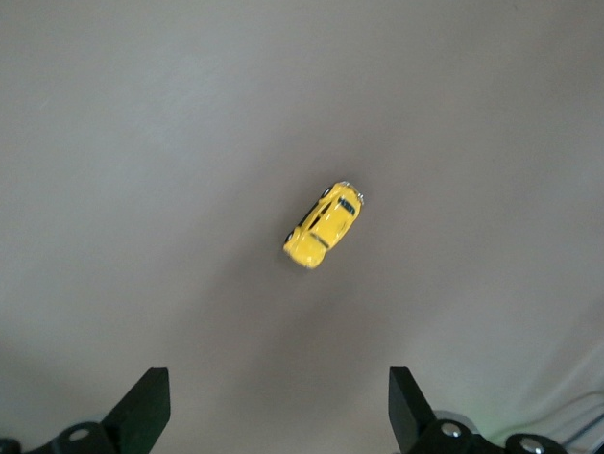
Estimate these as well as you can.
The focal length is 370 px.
distance from the surface at (563, 129) to the surface at (576, 107) is roughly 3.2 centimetres
The vector from the surface at (207, 246) to the surface at (551, 274) has a length of 48.5 centimetres.
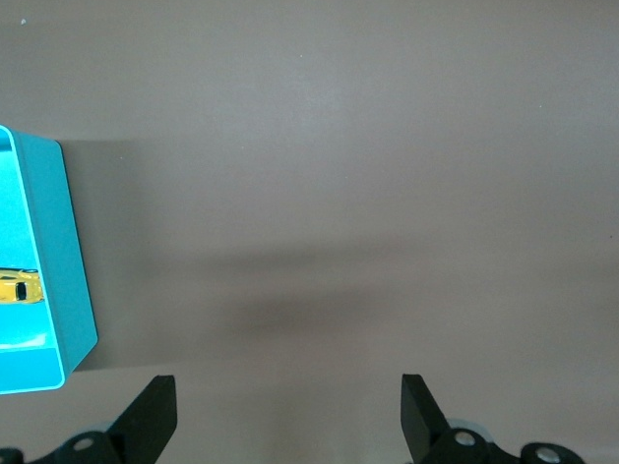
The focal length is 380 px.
distance from the surface at (584, 117) to the surface at (386, 111) is roughly 28.4 centimetres
The vector from the surface at (28, 129) to the surface at (51, 421) has a length of 44.5 centimetres.
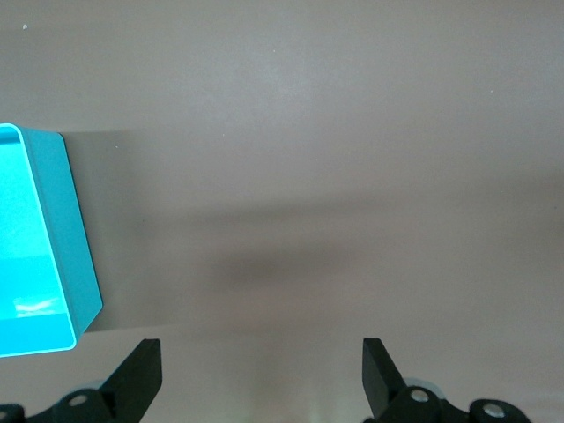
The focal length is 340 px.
distance from the surface at (119, 133) to the surface at (229, 192) is roughly 19.1 centimetres
The vector from the surface at (536, 45) to the surface at (349, 211) has a length of 37.3 centimetres.
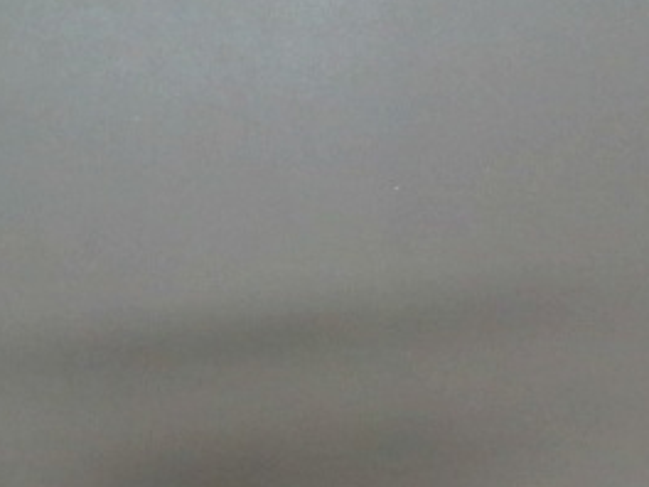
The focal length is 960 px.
distance from the surface at (234, 161) to the surface at (534, 3) is roughly 18.6 centimetres
The vector from the surface at (40, 350) to the surface at (542, 439) has a length of 30.5 centimetres.
